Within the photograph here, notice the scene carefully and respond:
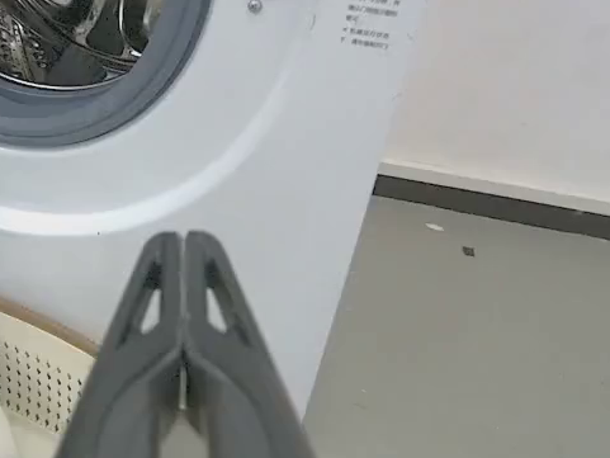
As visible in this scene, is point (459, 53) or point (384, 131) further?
point (459, 53)

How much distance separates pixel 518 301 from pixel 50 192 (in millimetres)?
682

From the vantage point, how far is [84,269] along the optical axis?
0.536 meters

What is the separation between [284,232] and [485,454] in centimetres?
39.9

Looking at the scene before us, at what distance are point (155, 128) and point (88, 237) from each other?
121 mm

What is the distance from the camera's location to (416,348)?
83.5cm

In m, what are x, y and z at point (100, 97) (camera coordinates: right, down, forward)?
(-0.153, -0.101, 0.449)

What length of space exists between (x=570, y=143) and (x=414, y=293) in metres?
0.321

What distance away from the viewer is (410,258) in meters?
0.976

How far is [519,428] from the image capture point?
2.518 ft

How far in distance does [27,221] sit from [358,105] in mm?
307

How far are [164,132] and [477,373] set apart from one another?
535 millimetres

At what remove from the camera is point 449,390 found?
792mm

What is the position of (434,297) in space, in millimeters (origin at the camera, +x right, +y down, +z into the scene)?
(173, 94, 916)

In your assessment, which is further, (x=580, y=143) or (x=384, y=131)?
(x=580, y=143)

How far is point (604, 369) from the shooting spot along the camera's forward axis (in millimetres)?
866

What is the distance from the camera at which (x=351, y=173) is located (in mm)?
451

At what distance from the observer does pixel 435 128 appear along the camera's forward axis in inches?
39.05

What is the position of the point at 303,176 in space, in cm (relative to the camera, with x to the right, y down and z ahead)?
(-0.2, -3.8, 45.7)

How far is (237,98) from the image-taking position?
0.442 m
